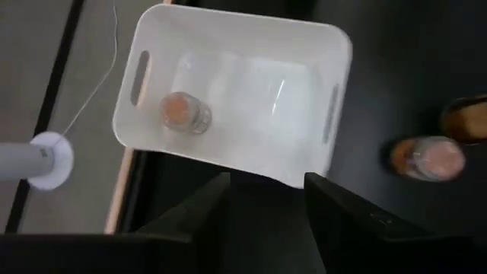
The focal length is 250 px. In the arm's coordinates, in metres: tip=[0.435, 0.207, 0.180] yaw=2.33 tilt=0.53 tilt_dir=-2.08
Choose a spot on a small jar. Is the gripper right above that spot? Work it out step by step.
Small jar: pixel (427, 158)
Where the gripper would land: (279, 181)
Error right in the image: about 0.125 m
Error up in the image: about 0.019 m
Image right, in the arm's axes = (cos(yaw), sin(yaw)) = (cos(2.33), sin(2.33)) = (-0.688, 0.725)
Image up, in the arm's axes = (-sin(yaw), cos(yaw)) = (-0.725, -0.688)
Move = error right * image right + error up * image up = 0.125 * (-0.688, 0.725) + 0.019 * (-0.725, -0.688) = (-0.100, 0.078) m
Goal = tip + move = (0.435, 0.207) + (-0.100, 0.078) = (0.335, 0.285) m
Length of the move = sqrt((-0.100)^2 + 0.078^2) = 0.127 m
Lined up (within 0.02 m)? 0.127 >= 0.02, so no
